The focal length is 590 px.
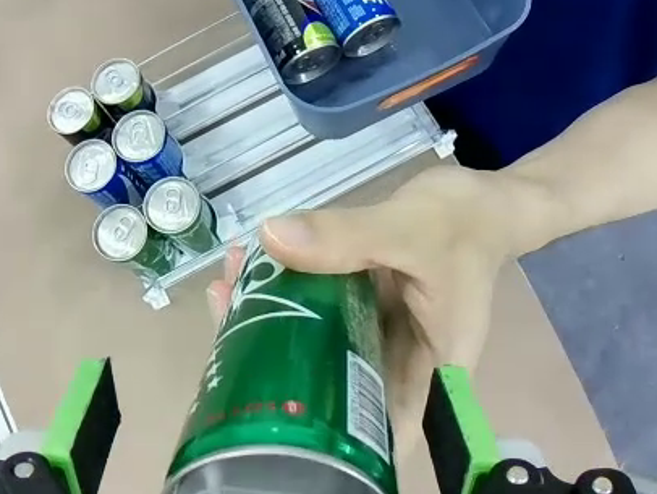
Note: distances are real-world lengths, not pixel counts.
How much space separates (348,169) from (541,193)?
0.378 m

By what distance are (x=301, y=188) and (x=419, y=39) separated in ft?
0.792

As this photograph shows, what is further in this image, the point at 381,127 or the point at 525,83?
the point at 381,127

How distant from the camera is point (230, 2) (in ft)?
2.274

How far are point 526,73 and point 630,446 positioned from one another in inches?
54.26

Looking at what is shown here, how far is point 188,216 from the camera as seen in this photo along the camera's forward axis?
0.497 metres

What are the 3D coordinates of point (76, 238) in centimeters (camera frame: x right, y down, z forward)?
(-29.2, -0.7, 63.5)

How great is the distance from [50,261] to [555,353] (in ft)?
1.938

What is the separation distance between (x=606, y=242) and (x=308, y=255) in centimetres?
161.3

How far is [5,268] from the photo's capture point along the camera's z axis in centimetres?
62.7

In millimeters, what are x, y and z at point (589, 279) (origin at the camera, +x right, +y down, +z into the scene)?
(752, 99, 1562)

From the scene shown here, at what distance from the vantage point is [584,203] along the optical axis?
29.9 cm

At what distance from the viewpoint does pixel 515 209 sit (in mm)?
270

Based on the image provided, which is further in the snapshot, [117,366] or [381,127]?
[381,127]

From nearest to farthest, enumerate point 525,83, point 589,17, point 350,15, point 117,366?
point 350,15 < point 589,17 < point 525,83 < point 117,366

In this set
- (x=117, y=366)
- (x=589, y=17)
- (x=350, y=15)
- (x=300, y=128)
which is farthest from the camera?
(x=300, y=128)

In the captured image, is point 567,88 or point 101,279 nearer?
point 567,88

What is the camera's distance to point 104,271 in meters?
0.628

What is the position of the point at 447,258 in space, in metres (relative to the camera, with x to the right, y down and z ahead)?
(0.049, 0.005, 0.235)

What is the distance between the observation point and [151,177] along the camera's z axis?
1.785ft

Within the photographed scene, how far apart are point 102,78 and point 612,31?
482 mm

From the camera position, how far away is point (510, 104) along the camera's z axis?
0.609 m

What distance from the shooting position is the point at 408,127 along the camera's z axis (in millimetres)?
656
